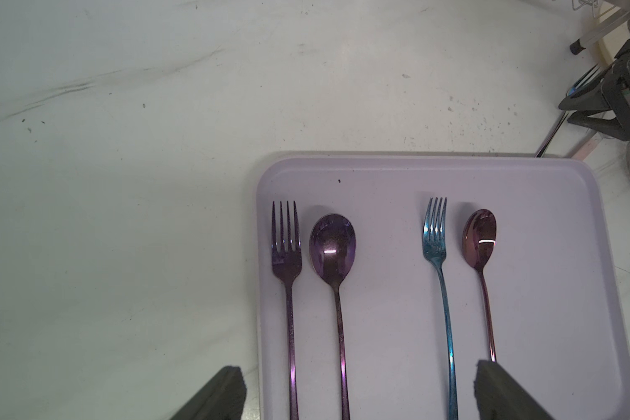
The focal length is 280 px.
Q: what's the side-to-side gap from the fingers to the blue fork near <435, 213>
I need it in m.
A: I'd say 0.095 meters to the right.
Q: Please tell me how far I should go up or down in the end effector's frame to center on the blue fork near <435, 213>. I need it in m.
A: It's 0.036 meters down in the gripper's frame.
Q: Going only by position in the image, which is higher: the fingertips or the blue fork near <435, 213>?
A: The blue fork near <435, 213> is higher in the image.
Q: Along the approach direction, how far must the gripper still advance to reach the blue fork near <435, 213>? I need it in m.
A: Still 0.185 meters.
